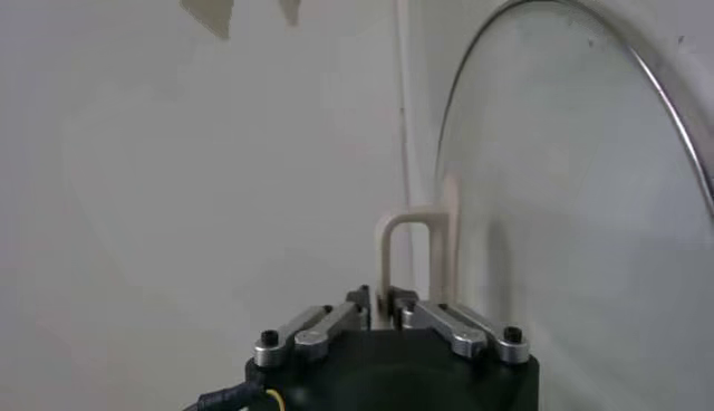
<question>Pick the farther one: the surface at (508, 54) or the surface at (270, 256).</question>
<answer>the surface at (270, 256)</answer>
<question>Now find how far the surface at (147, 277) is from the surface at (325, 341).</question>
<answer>about 55.7 centimetres</answer>
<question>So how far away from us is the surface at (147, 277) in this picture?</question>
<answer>about 59.8 centimetres</answer>
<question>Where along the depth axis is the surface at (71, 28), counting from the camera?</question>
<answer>about 55.4 centimetres</answer>
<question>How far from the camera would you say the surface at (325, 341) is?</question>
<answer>about 15.6 centimetres</answer>
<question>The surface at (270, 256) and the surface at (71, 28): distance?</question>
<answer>about 46.0 centimetres</answer>
